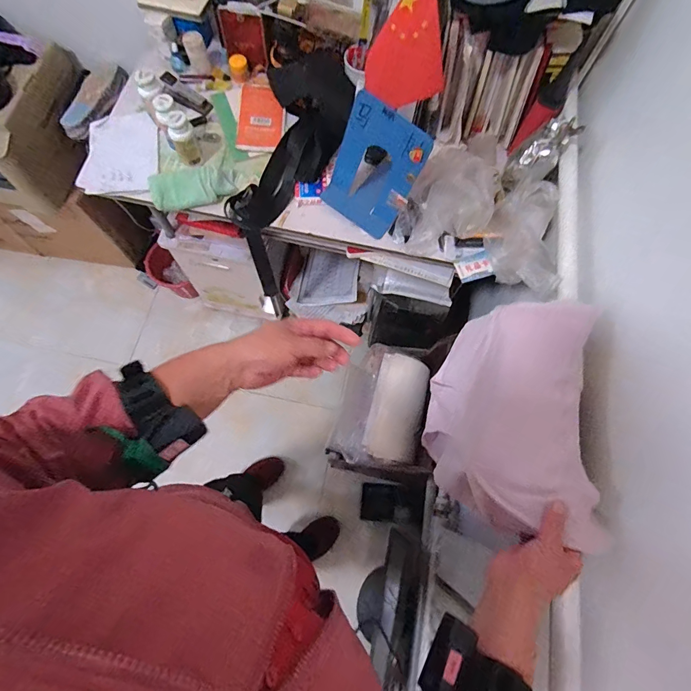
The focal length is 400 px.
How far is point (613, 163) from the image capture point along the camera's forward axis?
2.546 ft

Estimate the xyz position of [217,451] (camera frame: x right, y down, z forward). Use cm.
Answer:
(-43.4, 36.1, 134.8)

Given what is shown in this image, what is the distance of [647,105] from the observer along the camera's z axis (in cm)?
72.0

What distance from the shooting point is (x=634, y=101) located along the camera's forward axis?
0.73 meters

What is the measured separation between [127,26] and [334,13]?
1043 millimetres

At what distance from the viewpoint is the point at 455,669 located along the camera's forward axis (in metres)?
0.38

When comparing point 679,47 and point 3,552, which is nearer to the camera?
point 3,552

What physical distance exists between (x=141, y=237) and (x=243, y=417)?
2.593ft

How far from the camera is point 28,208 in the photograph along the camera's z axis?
1328 mm

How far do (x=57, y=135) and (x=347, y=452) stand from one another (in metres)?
1.21

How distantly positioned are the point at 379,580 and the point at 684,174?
131.5 cm

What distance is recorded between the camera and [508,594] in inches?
17.09

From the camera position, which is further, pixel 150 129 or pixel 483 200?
pixel 150 129

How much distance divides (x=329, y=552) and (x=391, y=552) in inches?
8.52

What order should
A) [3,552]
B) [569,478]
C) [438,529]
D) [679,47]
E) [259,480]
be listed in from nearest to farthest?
[3,552] → [569,478] → [679,47] → [438,529] → [259,480]

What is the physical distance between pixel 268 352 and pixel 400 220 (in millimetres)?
503

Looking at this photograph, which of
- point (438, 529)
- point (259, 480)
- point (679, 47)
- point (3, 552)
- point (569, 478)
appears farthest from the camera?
point (259, 480)

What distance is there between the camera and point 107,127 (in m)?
0.90

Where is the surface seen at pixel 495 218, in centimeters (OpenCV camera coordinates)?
(31.1, -26.3, 82.0)

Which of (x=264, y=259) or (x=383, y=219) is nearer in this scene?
(x=383, y=219)

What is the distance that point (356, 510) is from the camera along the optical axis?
4.361 feet

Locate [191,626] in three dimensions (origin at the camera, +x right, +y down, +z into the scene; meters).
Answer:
(-0.085, 0.155, 0.219)

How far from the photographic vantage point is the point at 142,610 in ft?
0.69
